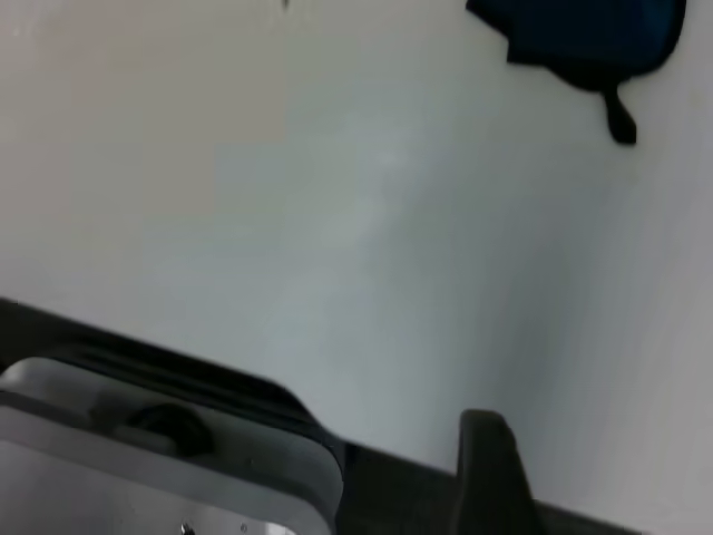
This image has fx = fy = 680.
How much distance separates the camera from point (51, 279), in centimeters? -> Approximately 45.6 cm
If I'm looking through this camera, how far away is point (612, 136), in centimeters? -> Approximately 42.7 cm
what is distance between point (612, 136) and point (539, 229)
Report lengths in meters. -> Approximately 0.072 m
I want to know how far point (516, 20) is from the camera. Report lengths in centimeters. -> Approximately 40.6 cm
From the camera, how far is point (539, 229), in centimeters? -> Approximately 43.5 cm
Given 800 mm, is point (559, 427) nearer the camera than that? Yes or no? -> Yes
